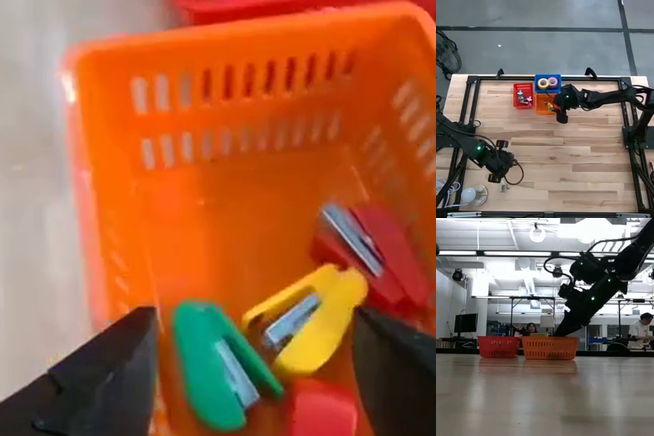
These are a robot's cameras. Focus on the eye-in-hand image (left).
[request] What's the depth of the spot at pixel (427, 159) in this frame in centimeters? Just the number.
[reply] 15.9
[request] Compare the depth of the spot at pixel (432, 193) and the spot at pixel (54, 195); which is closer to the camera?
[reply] spot at pixel (432, 193)
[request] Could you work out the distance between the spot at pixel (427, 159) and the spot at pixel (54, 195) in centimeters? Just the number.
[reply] 13.0
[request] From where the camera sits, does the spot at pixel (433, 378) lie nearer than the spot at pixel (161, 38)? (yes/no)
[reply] Yes
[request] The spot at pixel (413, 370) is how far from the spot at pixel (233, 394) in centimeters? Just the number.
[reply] 7.3
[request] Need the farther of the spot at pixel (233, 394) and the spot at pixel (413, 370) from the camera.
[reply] spot at pixel (233, 394)
